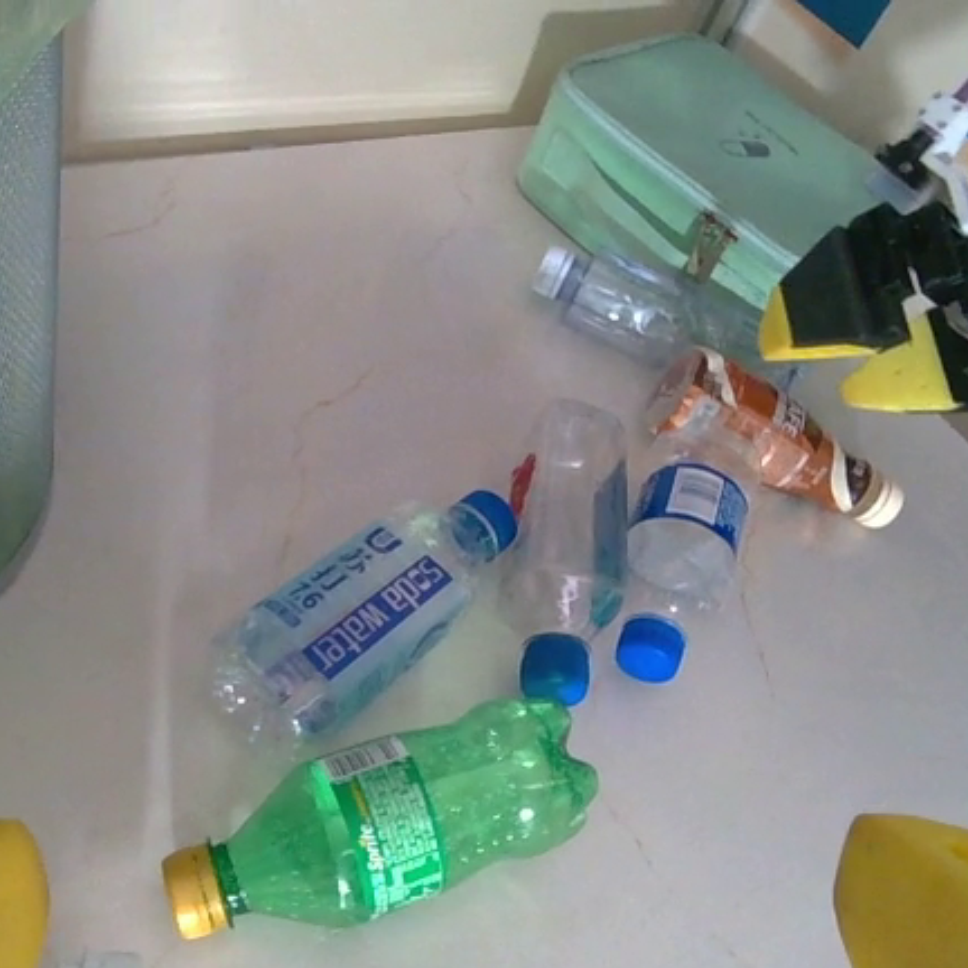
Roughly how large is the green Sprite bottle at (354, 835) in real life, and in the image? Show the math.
Physical span ≈ 15.4 cm
Endpoints: (169, 901), (575, 758)
Span in the image = √((575 − 169)² + (901 − 758)²) = 430 px
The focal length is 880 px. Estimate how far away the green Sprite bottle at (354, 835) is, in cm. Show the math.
Depth = focal length × physical span / span in the image = 880 × 15.4 / 430 = 31.5 cm
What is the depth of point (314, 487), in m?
0.46
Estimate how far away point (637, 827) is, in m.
0.39
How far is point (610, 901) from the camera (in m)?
0.37
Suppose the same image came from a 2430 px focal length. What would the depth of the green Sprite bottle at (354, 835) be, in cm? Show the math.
Depth = focal length × physical span / span in the image = 2430 × 15.4 / 430 = 87.0 cm
